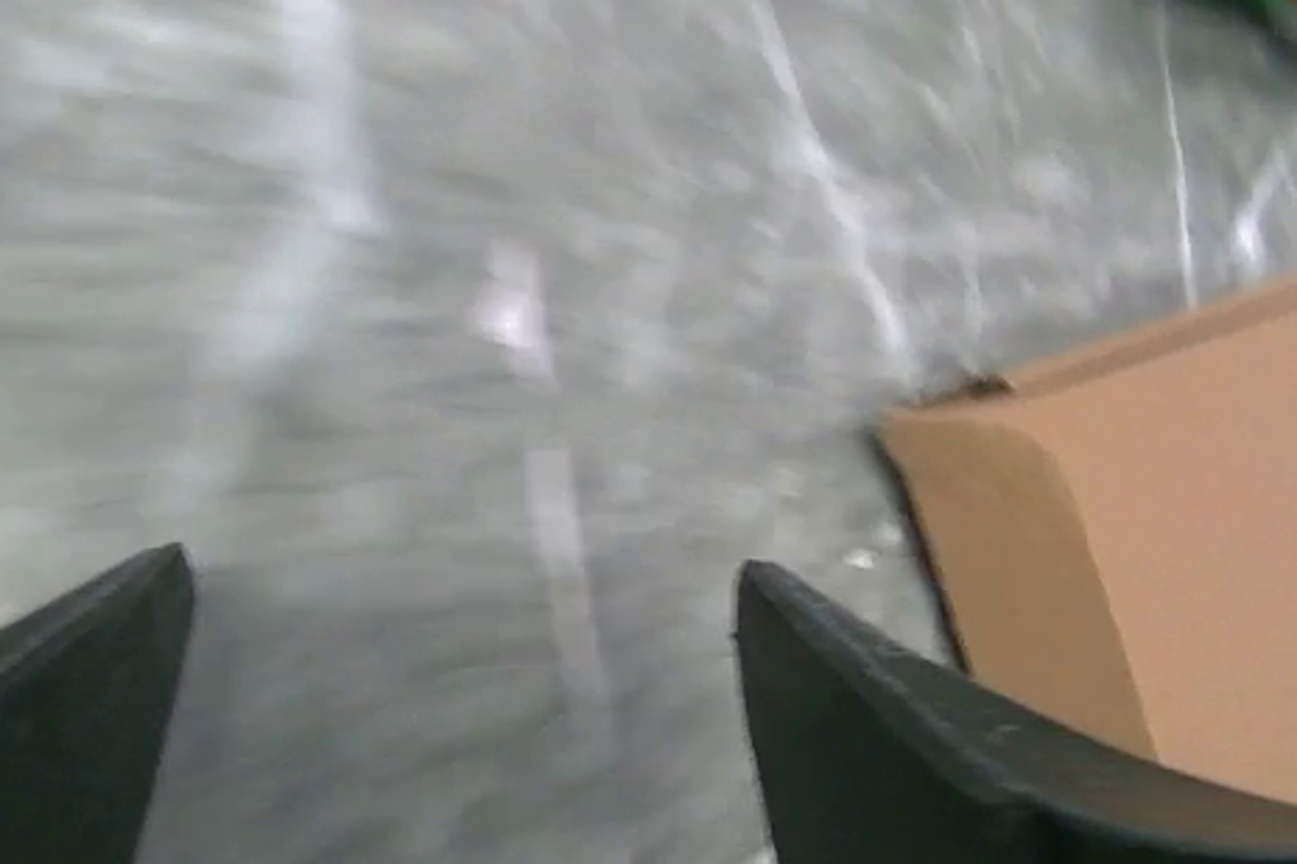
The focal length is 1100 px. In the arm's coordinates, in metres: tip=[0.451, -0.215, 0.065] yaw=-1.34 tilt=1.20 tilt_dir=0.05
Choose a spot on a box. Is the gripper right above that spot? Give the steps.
Box: at (1155, 507)
Spot straight below the gripper: (364, 618)
Error right in the image: about 0.151 m
Error up in the image: about 0.027 m
Image right, in the arm's axes = (cos(yaw), sin(yaw)) = (cos(-1.34), sin(-1.34)) = (0.229, -0.973)
Image up, in the arm's axes = (-sin(yaw), cos(yaw)) = (0.973, 0.229)
Move = error right * image right + error up * image up = 0.151 * (0.229, -0.973) + 0.027 * (0.973, 0.229) = (0.061, -0.141) m
New position = tip + move = (0.451, -0.215) + (0.061, -0.141) = (0.512, -0.356) m
Length of the move = sqrt(0.061^2 + (-0.141)^2) = 0.154 m
Lined up (within 0.02 m)? 0.154 >= 0.02, so no
